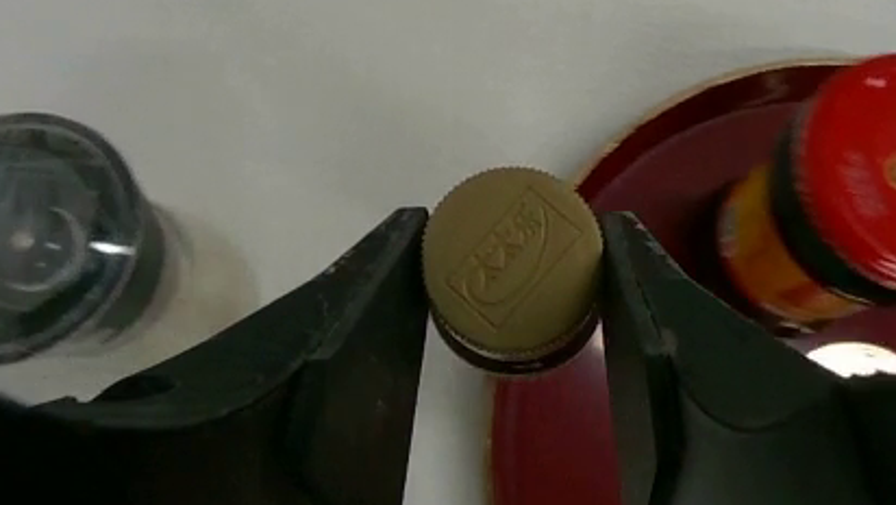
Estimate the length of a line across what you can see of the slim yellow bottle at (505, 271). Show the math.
Actual size ≈ 2.6 cm
Edge pixels: (425, 271), (599, 271)
Apparent size = 599 - 425 = 174 px
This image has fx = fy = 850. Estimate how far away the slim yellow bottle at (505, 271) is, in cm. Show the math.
Distance = focal length × actual size / apparent size = 850 × 2.6 / 174 = 12.7 cm
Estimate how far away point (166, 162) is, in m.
0.34
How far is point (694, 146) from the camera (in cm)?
36.2
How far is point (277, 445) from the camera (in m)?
0.07
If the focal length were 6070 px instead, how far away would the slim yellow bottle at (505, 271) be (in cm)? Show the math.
Distance = focal length × actual size / apparent size = 6070 × 2.6 / 174 = 90.7 cm
